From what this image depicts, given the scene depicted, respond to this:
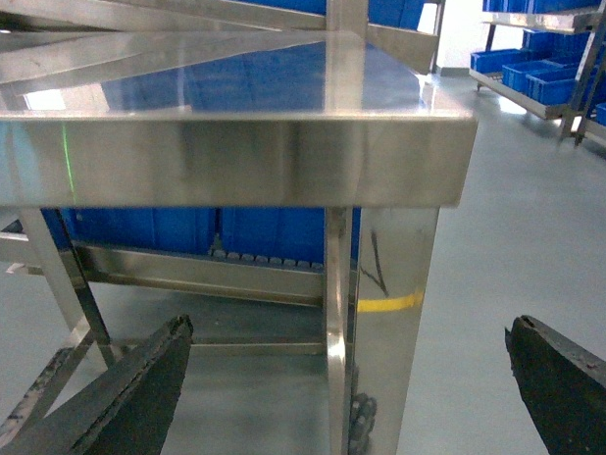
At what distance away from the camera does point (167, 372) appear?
89 millimetres

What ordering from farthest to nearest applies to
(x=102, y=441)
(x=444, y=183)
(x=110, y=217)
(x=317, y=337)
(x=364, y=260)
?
1. (x=317, y=337)
2. (x=110, y=217)
3. (x=364, y=260)
4. (x=444, y=183)
5. (x=102, y=441)

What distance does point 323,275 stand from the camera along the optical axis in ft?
3.105

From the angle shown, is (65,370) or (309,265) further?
(309,265)

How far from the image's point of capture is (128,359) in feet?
0.275

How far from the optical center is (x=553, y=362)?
0.079 metres

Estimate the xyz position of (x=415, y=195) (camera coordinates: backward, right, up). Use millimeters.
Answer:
(-189, 54, 15)

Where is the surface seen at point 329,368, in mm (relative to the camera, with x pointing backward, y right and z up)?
(-794, 55, -289)

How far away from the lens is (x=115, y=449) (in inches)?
2.82

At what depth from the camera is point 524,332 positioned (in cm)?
9.0

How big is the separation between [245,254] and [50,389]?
48.3 cm

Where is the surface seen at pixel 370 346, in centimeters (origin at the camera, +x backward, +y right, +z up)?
(-23.6, 4.1, -7.3)

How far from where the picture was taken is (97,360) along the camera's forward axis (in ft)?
3.064

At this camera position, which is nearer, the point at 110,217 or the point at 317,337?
the point at 110,217

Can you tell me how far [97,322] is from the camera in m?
0.914

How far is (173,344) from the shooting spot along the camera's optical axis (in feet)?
0.302

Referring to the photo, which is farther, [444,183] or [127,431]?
[444,183]

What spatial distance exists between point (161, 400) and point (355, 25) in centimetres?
68.9

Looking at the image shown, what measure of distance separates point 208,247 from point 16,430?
49.6 centimetres

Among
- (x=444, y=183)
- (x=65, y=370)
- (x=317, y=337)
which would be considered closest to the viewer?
(x=444, y=183)

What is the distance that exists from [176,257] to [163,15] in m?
0.502

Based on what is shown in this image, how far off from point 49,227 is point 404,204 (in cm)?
79.0

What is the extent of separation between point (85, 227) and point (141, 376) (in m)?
0.982
